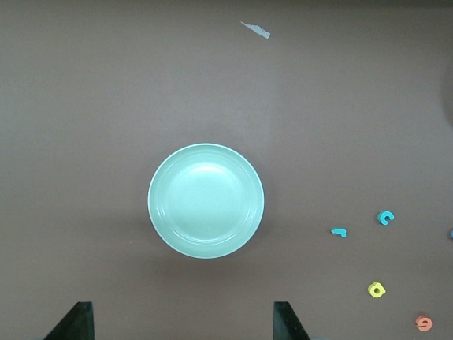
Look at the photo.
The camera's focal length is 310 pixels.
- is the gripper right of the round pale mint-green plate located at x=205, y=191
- no
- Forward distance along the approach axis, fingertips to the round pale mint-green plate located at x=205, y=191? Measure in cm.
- about 37.9 cm
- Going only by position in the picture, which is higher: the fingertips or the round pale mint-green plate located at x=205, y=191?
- the round pale mint-green plate located at x=205, y=191
